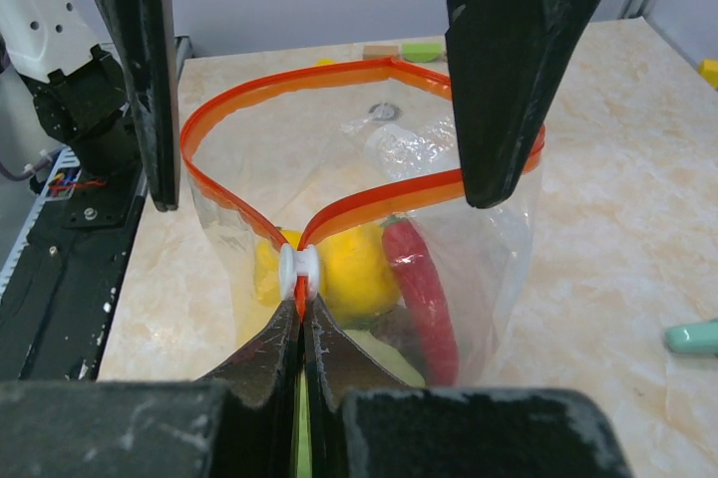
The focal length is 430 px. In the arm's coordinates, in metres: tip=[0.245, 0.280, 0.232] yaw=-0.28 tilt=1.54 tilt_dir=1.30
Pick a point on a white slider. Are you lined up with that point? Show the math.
White slider: at (300, 271)
Spot straight below the gripper: (303, 301)
Error right in the image ≈ 0.001 m
Error up in the image ≈ -0.006 m (as if seen from straight overhead; perspective puts the point's pixel above the landing spot)
Image right, in the arm's axes = (cos(yaw), sin(yaw)) = (cos(-0.28), sin(-0.28)) = (0.961, -0.276)
Image up, in the arm's axes = (-sin(yaw), cos(yaw)) = (0.276, 0.961)
Move = error right × image right + error up × image up = 0.001 × (0.961, -0.276) + (-0.006) × (0.276, 0.961) = (-0.001, -0.006) m
Goal = tip + move = (0.245, 0.280) + (-0.001, -0.006) = (0.244, 0.274) m
Length of the move = √((-0.001)² + (-0.006)²) = 0.006 m
Lined up (within 0.02 m)? 0.006 < 0.02, so yes
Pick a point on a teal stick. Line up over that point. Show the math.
Teal stick: at (705, 337)
Spot straight below the gripper: (303, 301)
Error right in the image ≈ 0.296 m
Error up in the image ≈ 0.068 m (as if seen from straight overhead; perspective puts the point's pixel below the landing spot)
Image right, in the arm's axes = (cos(yaw), sin(yaw)) = (cos(-0.28), sin(-0.28)) = (0.961, -0.276)
Image up, in the arm's axes = (-sin(yaw), cos(yaw)) = (0.276, 0.961)
Move = error right × image right + error up × image up = 0.296 × (0.961, -0.276) + 0.068 × (0.276, 0.961) = (0.303, -0.016) m
Goal = tip + move = (0.245, 0.280) + (0.303, -0.016) = (0.548, 0.264) m
Length of the move = √(0.303² + (-0.016)²) = 0.303 m
Lined up before moving (within 0.02 m)? 0.303 ≥ 0.02, so no
